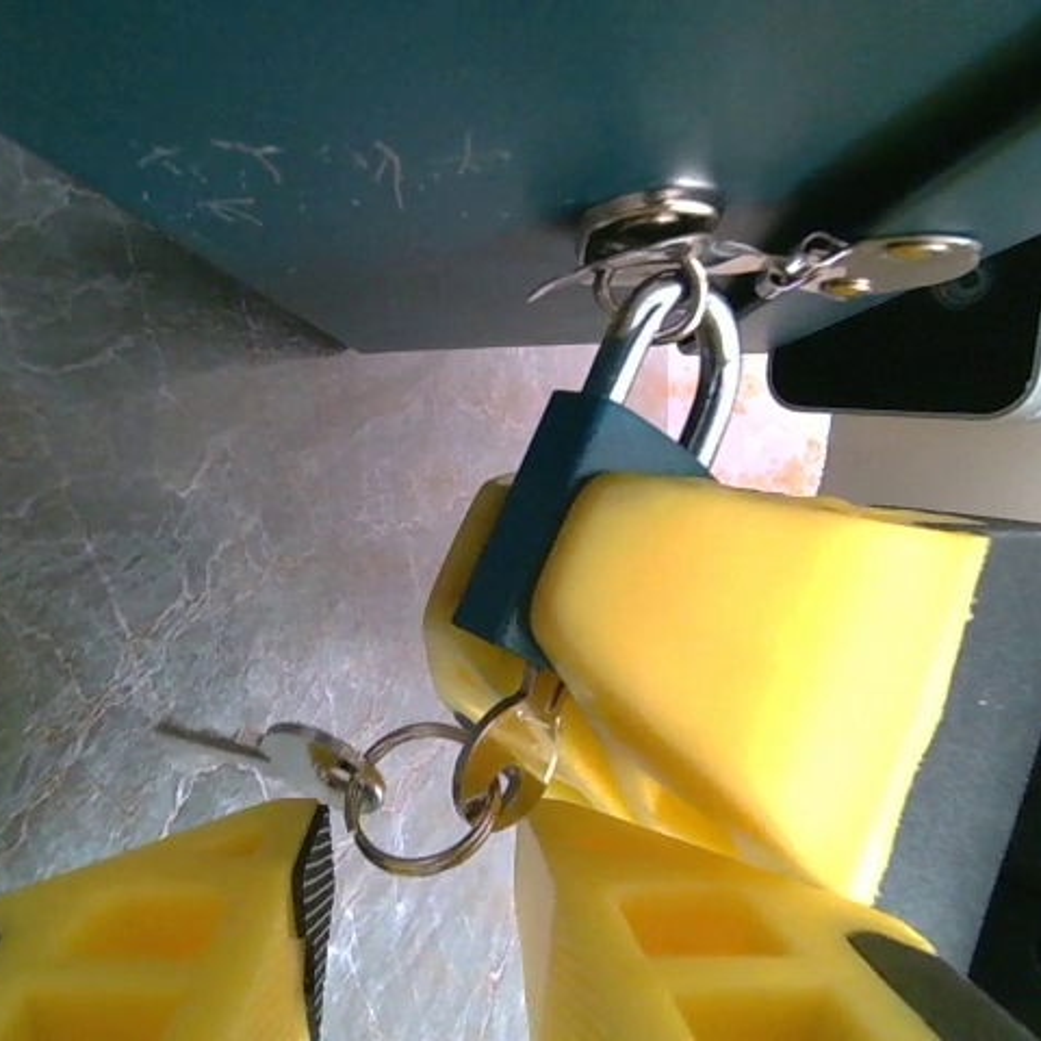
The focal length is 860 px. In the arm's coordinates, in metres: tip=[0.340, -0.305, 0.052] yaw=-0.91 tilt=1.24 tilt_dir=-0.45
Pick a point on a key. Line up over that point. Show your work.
Key: pixel (532, 740)
Spot straight below the gripper: (418, 838)
Error right in the picture: about -0.007 m, ignoring height (the point only appears right of the landing spot because of the viewpoint)
Error up in the picture: about 0.014 m
Picture right, in the arm's axes = (cos(yaw), sin(yaw)) = (cos(-0.91), sin(-0.91)) = (0.614, -0.790)
Picture up, in the arm's axes = (-sin(yaw), cos(yaw)) = (0.790, 0.614)
Move = error right * picture right + error up * picture up = -0.007 * (0.614, -0.790) + 0.014 * (0.790, 0.614) = (0.007, 0.014) m
New position = tip + move = (0.340, -0.305) + (0.007, 0.014) = (0.347, -0.291) m
Distance to move = sqrt(0.007^2 + 0.014^2) = 0.016 m
Lined up already (within 0.02 m)? 0.016 < 0.02, so yes
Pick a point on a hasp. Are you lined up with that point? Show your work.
Hasp: pixel (651, 222)
Spot straight below the gripper: (418, 838)
Error right in the picture: about -0.011 m, ignoring height (the point only appears right of the landing spot because of the viewpoint)
Error up in the picture: about 0.061 m
Picture right, in the arm's axes = (cos(yaw), sin(yaw)) = (cos(-0.91), sin(-0.91)) = (0.614, -0.790)
Picture up, in the arm's axes = (-sin(yaw), cos(yaw)) = (0.790, 0.614)
Move = error right * picture right + error up * picture up = -0.011 * (0.614, -0.790) + 0.061 * (0.790, 0.614) = (0.041, 0.046) m
New position = tip + move = (0.340, -0.305) + (0.041, 0.046) = (0.381, -0.259) m
Distance to move = sqrt(0.041^2 + 0.046^2) = 0.062 m
Lined up (within 0.02 m)? 0.062 >= 0.02, so no
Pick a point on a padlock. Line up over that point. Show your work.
Padlock: pixel (560, 502)
Spot straight below the gripper: (418, 838)
Error right in the picture: about -0.013 m, ignoring height (the point only appears right of the landing spot because of the viewpoint)
Error up in the picture: about 0.037 m
Picture right, in the arm's axes = (cos(yaw), sin(yaw)) = (cos(-0.91), sin(-0.91)) = (0.614, -0.790)
Picture up, in the arm's axes = (-sin(yaw), cos(yaw)) = (0.790, 0.614)
Move = error right * picture right + error up * picture up = -0.013 * (0.614, -0.790) + 0.037 * (0.790, 0.614) = (0.021, 0.033) m
New position = tip + move = (0.340, -0.305) + (0.021, 0.033) = (0.361, -0.272) m
Distance to move = sqrt(0.021^2 + 0.033^2) = 0.039 m
Lined up already (within 0.02 m)? 0.039 >= 0.02, so no
